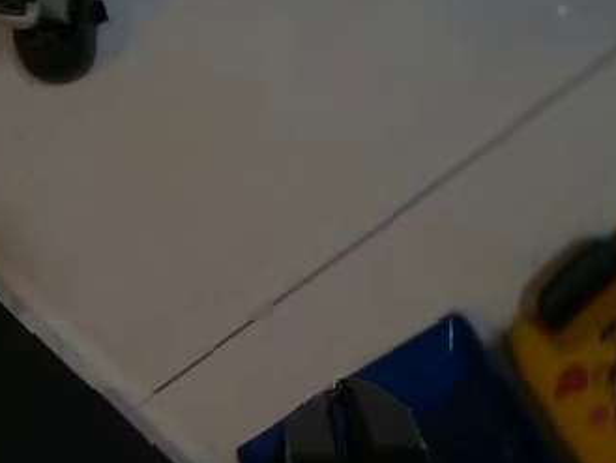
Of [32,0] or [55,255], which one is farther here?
[55,255]

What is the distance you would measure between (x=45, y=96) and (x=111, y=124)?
0.187 ft

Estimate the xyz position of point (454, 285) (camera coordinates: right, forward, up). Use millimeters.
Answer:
(139, 733, -53)

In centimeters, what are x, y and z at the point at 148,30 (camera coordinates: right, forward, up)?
(-12.9, 62.1, 16.2)

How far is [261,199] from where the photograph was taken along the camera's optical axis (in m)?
0.679

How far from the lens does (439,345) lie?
0.743m

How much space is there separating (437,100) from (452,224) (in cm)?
11.6

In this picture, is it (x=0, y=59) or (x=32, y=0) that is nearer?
(x=32, y=0)

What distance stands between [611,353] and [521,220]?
0.152 metres

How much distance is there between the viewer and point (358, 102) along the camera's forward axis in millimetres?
664

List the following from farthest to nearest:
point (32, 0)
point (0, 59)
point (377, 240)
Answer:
point (377, 240)
point (0, 59)
point (32, 0)

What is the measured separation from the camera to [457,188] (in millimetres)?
702

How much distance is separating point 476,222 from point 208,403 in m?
0.310

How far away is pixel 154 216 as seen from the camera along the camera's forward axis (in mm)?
672

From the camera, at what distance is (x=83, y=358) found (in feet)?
2.314

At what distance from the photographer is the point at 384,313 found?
73.3 centimetres

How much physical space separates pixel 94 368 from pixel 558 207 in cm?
46.3

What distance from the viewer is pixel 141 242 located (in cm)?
67.7

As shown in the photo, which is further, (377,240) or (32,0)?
(377,240)

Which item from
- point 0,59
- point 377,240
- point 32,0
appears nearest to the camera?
point 32,0

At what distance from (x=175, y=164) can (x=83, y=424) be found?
26.9 centimetres

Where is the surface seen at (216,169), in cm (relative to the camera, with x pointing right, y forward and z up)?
(-8.1, 66.6, 5.3)

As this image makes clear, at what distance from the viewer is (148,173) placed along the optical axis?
2.161 ft
